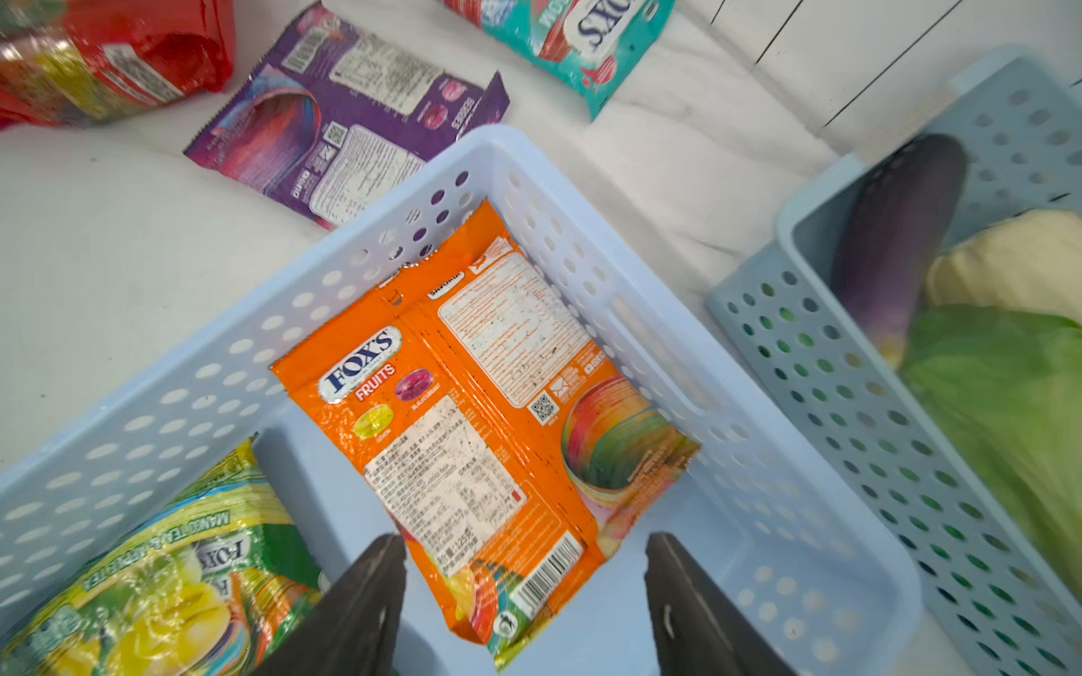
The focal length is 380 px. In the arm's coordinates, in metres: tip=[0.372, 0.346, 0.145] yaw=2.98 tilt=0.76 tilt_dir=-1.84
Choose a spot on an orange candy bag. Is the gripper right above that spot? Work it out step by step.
Orange candy bag: at (516, 454)
Where the gripper would land: (510, 511)
Error right in the image ≈ 0.003 m
Error up in the image ≈ 0.023 m
Image right, in the arm's axes = (cos(yaw), sin(yaw)) = (cos(2.98), sin(2.98)) = (-0.987, 0.161)
Image up, in the arm's axes = (-sin(yaw), cos(yaw)) = (-0.161, -0.987)
Move = error right × image right + error up × image up = 0.003 × (-0.987, 0.161) + 0.023 × (-0.161, -0.987) = (-0.007, -0.022) m
Goal = tip + move = (0.372, 0.346) + (-0.007, -0.022) = (0.365, 0.324) m
Length of the move = √((-0.007)² + (-0.022)²) = 0.023 m
Lined up (within 0.02 m)? 0.023 ≥ 0.02, so no
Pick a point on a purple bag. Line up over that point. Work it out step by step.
Purple bag: at (340, 116)
Where the gripper would land: (510, 511)
Error right in the image ≈ -0.110 m
Error up in the image ≈ 0.215 m
Image right, in the arm's axes = (cos(yaw), sin(yaw)) = (cos(2.98), sin(2.98)) = (-0.987, 0.161)
Image up, in the arm's axes = (-sin(yaw), cos(yaw)) = (-0.161, -0.987)
Move = error right × image right + error up × image up = -0.110 × (-0.987, 0.161) + 0.215 × (-0.161, -0.987) = (0.074, -0.230) m
Goal = tip + move = (0.372, 0.346) + (0.074, -0.230) = (0.446, 0.116) m
Length of the move = √(0.074² + (-0.230)²) = 0.242 m
Lined up before the move (within 0.02 m)? 0.242 ≥ 0.02, so no
